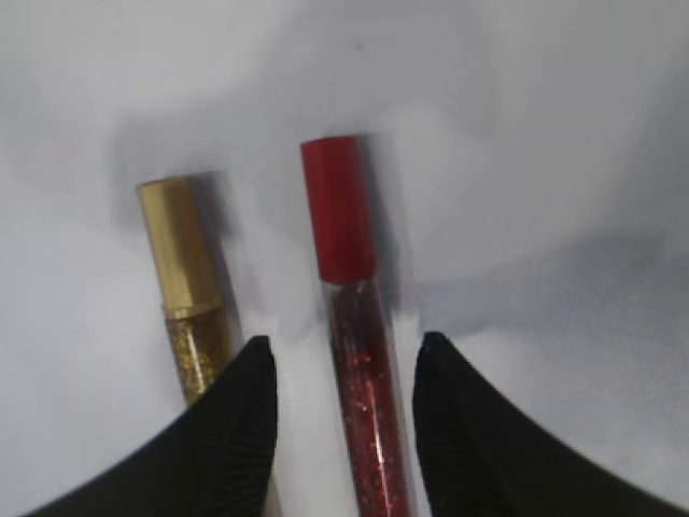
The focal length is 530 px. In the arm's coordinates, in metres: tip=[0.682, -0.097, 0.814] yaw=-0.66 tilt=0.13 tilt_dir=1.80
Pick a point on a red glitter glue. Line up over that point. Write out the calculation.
Red glitter glue: pixel (365, 377)
Where the gripper would land: (342, 342)
Error right in the picture ≈ 0.006 m
Error up in the picture ≈ -0.008 m
Picture right, in the arm's axes = (cos(yaw), sin(yaw)) = (cos(-0.66), sin(-0.66)) = (0.790, -0.613)
Picture up, in the arm's axes = (-sin(yaw), cos(yaw)) = (0.613, 0.790)
Move = error right · picture right + error up · picture up = 0.006 · (0.790, -0.613) + (-0.008) · (0.613, 0.790) = (0.000, -0.010) m
New position = tip + move = (0.682, -0.097) + (0.000, -0.010) = (0.682, -0.107) m
Distance to move = √(0.000² + (-0.010)²) = 0.010 m
Lined up before moving (within 0.02 m)? 0.010 < 0.02, so yes
